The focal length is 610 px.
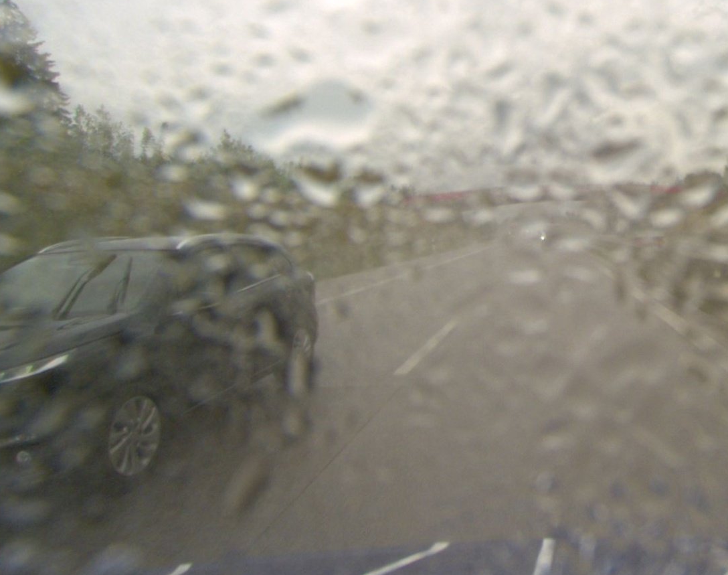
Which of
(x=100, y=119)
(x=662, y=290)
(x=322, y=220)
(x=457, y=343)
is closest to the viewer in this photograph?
(x=457, y=343)

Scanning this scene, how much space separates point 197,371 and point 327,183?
2365 inches

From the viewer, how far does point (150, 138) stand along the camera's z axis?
35.7 m

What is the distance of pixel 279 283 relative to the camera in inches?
270

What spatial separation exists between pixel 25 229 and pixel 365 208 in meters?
40.1

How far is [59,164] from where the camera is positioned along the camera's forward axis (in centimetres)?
3170

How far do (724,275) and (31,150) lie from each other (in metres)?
26.4

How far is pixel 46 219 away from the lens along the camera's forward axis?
22165 mm

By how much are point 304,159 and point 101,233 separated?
32.6 metres

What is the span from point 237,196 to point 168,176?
3.40 meters

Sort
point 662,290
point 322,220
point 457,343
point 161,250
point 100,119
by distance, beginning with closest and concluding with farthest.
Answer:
point 457,343 < point 662,290 < point 161,250 < point 100,119 < point 322,220

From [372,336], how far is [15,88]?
6104 centimetres

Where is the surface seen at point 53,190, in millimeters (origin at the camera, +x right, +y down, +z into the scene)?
(-9672, -3400, 24325)

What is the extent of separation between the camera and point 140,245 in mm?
23205

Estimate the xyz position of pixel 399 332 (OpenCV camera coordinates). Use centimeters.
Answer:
(70, 73, 1039)

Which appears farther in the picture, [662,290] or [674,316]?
[662,290]

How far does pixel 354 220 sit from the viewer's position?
2007 inches

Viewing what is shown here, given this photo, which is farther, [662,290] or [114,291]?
[662,290]

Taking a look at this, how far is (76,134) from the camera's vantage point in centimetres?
3235

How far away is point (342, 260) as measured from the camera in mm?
36412

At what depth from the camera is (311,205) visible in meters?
45.9

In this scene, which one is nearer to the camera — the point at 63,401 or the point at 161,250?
the point at 63,401

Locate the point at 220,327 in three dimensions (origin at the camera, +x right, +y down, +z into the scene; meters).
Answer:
(-0.97, 0.28, 5.20)
